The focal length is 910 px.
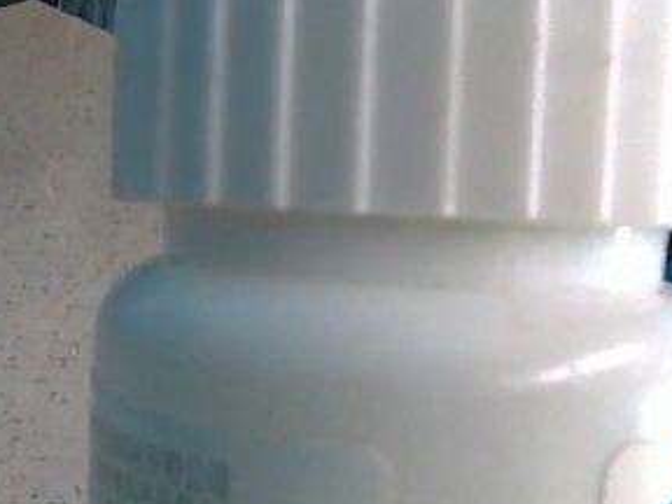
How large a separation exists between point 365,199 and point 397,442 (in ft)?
0.040

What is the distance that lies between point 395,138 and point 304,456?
0.017 meters

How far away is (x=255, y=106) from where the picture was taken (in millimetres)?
47

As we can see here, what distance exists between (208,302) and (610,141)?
0.023m

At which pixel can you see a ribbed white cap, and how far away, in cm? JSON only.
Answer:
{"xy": [421, 66], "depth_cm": 4.4}

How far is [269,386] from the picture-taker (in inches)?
1.85

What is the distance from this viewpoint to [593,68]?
46 mm

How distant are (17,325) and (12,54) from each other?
296 millimetres

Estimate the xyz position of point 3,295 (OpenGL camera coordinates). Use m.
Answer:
(-0.152, -0.020, -0.420)

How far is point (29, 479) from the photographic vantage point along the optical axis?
33.8cm

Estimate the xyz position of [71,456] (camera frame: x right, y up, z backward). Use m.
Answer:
(-0.103, -0.080, -0.353)

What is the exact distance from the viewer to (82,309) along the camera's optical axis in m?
0.429

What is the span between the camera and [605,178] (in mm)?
47

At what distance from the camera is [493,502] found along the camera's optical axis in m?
0.046

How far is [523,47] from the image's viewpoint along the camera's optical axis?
0.146 ft
